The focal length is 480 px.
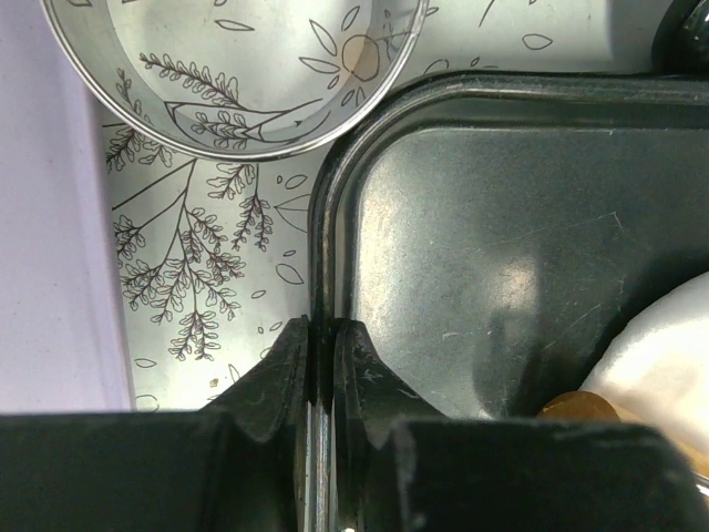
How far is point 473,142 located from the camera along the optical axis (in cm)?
13.9

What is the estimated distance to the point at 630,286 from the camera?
6.74 inches

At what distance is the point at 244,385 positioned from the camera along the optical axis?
0.292ft

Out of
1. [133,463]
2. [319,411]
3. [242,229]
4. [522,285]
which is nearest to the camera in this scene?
[133,463]

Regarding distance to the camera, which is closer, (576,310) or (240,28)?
(240,28)

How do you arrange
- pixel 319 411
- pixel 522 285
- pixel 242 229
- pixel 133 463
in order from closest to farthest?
pixel 133 463 < pixel 319 411 < pixel 242 229 < pixel 522 285

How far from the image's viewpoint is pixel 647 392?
174mm

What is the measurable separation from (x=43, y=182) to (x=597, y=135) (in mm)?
157

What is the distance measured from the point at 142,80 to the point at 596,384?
0.181 metres

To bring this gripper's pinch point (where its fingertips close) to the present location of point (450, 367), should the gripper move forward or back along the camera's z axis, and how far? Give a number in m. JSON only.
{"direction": "forward", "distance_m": 0.020}

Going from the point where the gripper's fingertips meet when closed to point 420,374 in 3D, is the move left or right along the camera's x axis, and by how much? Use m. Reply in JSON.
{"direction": "right", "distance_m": 0.031}

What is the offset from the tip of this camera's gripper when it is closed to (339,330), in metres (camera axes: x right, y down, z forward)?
(0.004, -0.003, -0.023)

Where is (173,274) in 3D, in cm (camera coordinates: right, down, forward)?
(-5.4, 0.2, 13.8)

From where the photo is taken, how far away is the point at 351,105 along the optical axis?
0.125 metres

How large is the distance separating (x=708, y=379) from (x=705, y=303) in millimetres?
27

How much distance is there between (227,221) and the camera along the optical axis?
136 mm

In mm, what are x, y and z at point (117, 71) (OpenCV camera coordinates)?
(-59, -49, 116)

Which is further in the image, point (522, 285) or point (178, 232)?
point (522, 285)

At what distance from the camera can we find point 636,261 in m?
0.167

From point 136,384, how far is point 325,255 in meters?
0.080

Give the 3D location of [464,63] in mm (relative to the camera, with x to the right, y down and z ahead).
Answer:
(31, -56, 134)

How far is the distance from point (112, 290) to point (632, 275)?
6.72 inches

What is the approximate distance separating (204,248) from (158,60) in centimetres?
5.1

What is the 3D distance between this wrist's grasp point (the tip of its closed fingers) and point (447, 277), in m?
0.042

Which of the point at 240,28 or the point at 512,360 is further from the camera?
the point at 512,360

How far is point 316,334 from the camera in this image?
0.123 meters

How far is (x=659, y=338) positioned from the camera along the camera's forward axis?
0.553ft
